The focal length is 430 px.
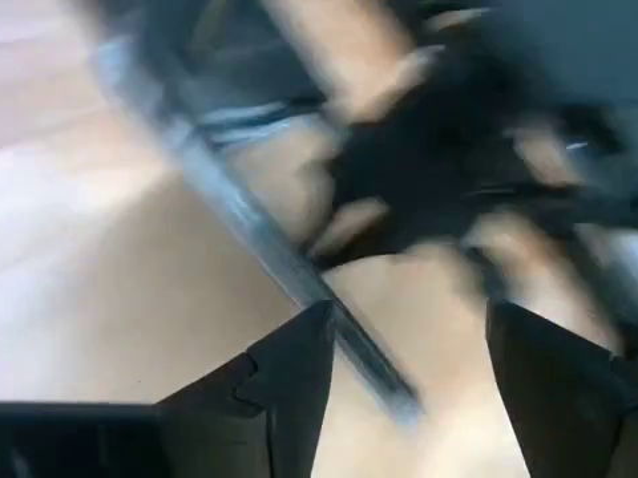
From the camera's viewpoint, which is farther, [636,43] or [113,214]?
[113,214]

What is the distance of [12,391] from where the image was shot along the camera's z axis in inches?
7.00

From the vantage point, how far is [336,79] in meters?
0.389

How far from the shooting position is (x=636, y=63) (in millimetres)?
127

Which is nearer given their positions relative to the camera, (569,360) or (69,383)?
(569,360)

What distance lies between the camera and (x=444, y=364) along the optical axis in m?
0.325

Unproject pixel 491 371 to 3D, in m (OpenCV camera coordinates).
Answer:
(0.147, 0.113, 0.354)

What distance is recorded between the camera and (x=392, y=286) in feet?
1.065

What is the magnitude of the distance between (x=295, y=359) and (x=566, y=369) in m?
0.045

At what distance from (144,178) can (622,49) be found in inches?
8.89

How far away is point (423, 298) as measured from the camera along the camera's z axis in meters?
0.341

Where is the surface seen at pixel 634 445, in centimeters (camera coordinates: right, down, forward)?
(4.0, 2.6, 5.1)

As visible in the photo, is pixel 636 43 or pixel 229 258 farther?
pixel 229 258

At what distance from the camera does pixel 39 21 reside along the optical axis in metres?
0.246

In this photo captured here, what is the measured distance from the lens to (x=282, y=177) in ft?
0.990

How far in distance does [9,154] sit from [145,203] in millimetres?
61

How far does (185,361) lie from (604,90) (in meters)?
0.211

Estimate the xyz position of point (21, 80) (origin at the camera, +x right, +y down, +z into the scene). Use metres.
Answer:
(-0.148, -0.079, 0.228)

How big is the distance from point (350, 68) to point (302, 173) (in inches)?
6.10

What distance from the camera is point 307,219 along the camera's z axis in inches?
11.83

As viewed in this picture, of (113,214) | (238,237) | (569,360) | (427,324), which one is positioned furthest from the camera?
(427,324)

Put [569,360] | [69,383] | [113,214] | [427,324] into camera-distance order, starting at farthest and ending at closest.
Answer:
[427,324] → [113,214] → [69,383] → [569,360]

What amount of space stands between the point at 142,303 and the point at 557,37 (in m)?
0.208
